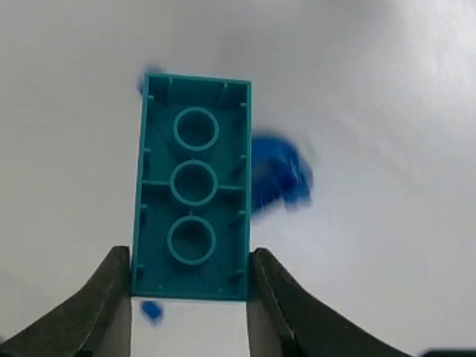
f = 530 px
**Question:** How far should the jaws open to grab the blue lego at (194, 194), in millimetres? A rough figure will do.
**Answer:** 31 mm

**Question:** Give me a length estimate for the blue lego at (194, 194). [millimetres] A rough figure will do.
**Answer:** 63 mm

